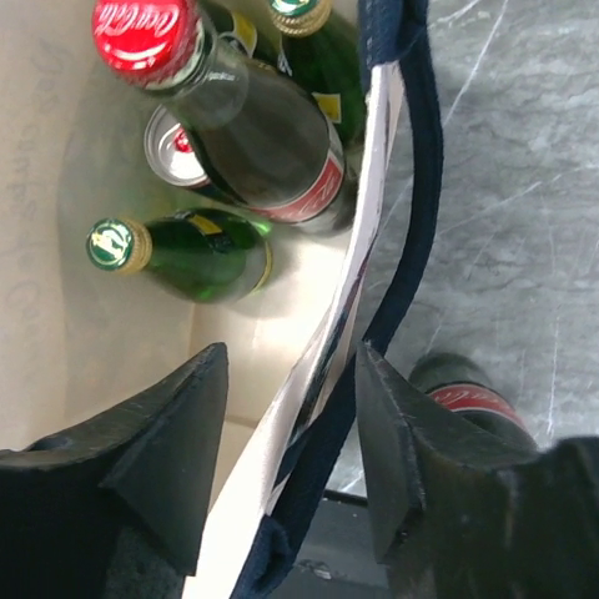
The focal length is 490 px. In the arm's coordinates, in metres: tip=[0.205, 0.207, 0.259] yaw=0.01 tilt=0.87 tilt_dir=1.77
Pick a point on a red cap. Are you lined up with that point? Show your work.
Red cap: at (145, 40)
Spot straight below the gripper: (293, 354)
Offset right in the picture ≈ -0.026 m
Offset up in the picture ≈ 0.082 m
Picture right, in the arm's axes = (cos(yaw), sin(yaw)) = (cos(0.01), sin(0.01)) = (1.000, 0.010)
Picture up, in the arm's axes = (-sin(yaw), cos(yaw)) = (-0.010, 1.000)
Move = offset right · picture right + offset up · picture up = -0.026 · (1.000, 0.010) + 0.082 · (-0.010, 1.000) = (-0.027, 0.082) m
Target = tip + move = (0.205, 0.207) + (-0.027, 0.082) = (0.178, 0.289) m
Distance to move = √((-0.027)² + 0.082²) = 0.086 m
Lined up (within 0.02 m)? 0.086 ≥ 0.02, so no
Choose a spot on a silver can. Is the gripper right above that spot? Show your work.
Silver can: at (174, 161)
Spot straight below the gripper: (293, 354)
Offset right in the picture ≈ -0.100 m
Offset up in the picture ≈ 0.093 m
Picture right, in the arm's axes = (cos(yaw), sin(yaw)) = (cos(0.01), sin(0.01)) = (1.000, 0.010)
Picture up, in the arm's axes = (-sin(yaw), cos(yaw)) = (-0.010, 1.000)
Move = offset right · picture right + offset up · picture up = -0.100 · (1.000, 0.010) + 0.093 · (-0.010, 1.000) = (-0.101, 0.092) m
Target = tip + move = (0.205, 0.207) + (-0.101, 0.092) = (0.104, 0.299) m
Distance to move = √((-0.101)² + 0.092²) = 0.137 m
Lined up (within 0.02 m)? 0.137 ≥ 0.02, so no
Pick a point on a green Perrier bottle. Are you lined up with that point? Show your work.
Green Perrier bottle: at (210, 255)
Spot straight below the gripper: (293, 354)
Offset right in the picture ≈ -0.086 m
Offset up in the picture ≈ 0.041 m
Picture right, in the arm's axes = (cos(yaw), sin(yaw)) = (cos(0.01), sin(0.01)) = (1.000, 0.010)
Picture up, in the arm's axes = (-sin(yaw), cos(yaw)) = (-0.010, 1.000)
Move = offset right · picture right + offset up · picture up = -0.086 · (1.000, 0.010) + 0.041 · (-0.010, 1.000) = (-0.086, 0.040) m
Target = tip + move = (0.205, 0.207) + (-0.086, 0.040) = (0.119, 0.247) m
Distance to move = √((-0.086)² + 0.040²) = 0.095 m
Lined up (within 0.02 m)? 0.095 ≥ 0.02, so no
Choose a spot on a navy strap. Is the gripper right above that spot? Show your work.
Navy strap: at (392, 24)
Spot straight below the gripper: (293, 354)
Offset right in the picture ≈ 0.032 m
Offset up in the picture ≈ 0.093 m
Picture right, in the arm's axes = (cos(yaw), sin(yaw)) = (cos(0.01), sin(0.01)) = (1.000, 0.010)
Picture up, in the arm's axes = (-sin(yaw), cos(yaw)) = (-0.010, 1.000)
Move = offset right · picture right + offset up · picture up = 0.032 · (1.000, 0.010) + 0.093 · (-0.010, 1.000) = (0.031, 0.093) m
Target = tip + move = (0.205, 0.207) + (0.031, 0.093) = (0.236, 0.300) m
Distance to move = √(0.031² + 0.093²) = 0.098 m
Lined up (within 0.02 m)? 0.098 ≥ 0.02, so no
